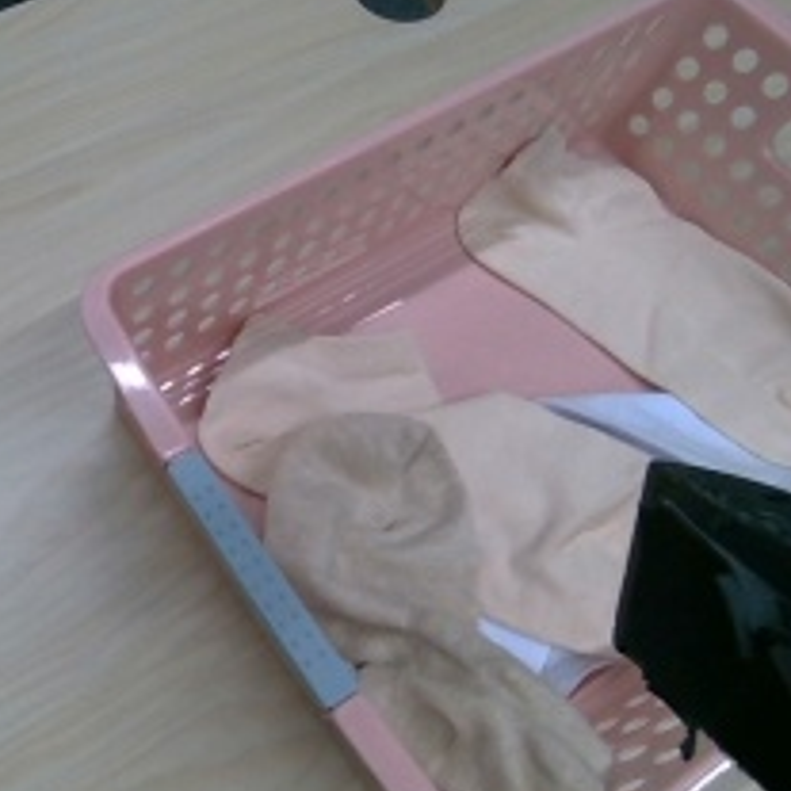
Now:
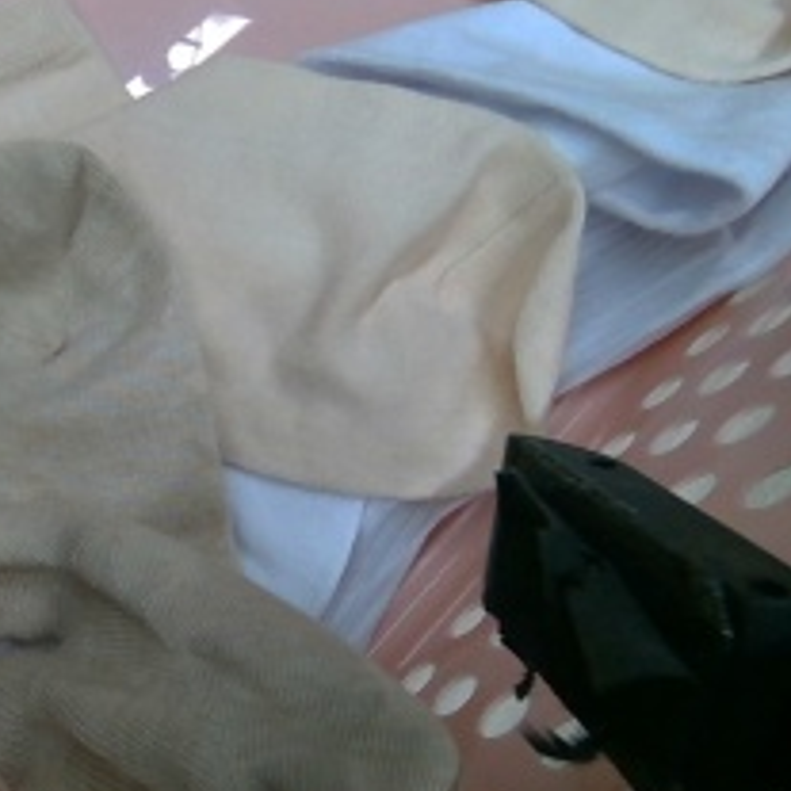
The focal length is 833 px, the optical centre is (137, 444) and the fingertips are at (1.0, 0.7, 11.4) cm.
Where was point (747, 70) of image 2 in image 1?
out of view
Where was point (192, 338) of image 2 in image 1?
[473, 536]
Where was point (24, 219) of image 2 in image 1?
[391, 454]
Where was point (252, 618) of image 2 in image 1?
[517, 667]
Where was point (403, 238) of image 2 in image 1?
[593, 510]
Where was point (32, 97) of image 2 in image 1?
[386, 386]
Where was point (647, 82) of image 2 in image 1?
[739, 456]
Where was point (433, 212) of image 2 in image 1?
[611, 500]
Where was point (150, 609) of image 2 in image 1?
[465, 654]
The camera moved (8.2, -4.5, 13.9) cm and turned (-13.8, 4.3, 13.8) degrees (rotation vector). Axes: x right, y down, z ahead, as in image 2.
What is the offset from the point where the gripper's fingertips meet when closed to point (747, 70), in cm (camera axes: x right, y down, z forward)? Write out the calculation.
Match in image 1: out of view, so can't triangulate
Depth ≈ 18.6 cm
Right of the camera ≈ 13.8 cm
Down from the camera ≈ -8.5 cm
From the fingertips = (right, down, depth) - fingertips = (13.8, -8.5, 18.6) - (1.0, 0.7, 11.4) = (12.8, -9.2, 7.2) cm
Between the fingers? no
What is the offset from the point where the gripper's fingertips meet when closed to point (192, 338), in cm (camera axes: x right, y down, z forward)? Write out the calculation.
Match in image 1: (473, 536)
Lens distortion: small
With the camera's turn undone = (473, 536) rotated by (13.8, -4.3, -13.8) degrees = (395, 262)
Parallax in x = 395 - 192 = 203 px
Pixels from centre = 395 - 137 = 258 px
Depth = (focal length · move right - pixels from centre · move ahead) / parallax = (833 · 8.2 - 258 · 13.9) / 203 = (6830.6 - 3586.2) / 203 = 3244.4 / 203 = 16.0 cm
Right of the camera = (x - centre x) · depth / focal length = (192 - 137) · 16.0 / 833 = 1.1 cm
Down from the camera = (y - centre y) · depth / focal length = (338 - 444) · 16.0 / 833 = -2.0 cm
From the fingertips = (right, down, depth) - fingertips = (1.1, -2.0, 16.0) - (1.0, 0.7, 11.4) = (0.1, -2.7, 4.6) cm
Between the fingers? no
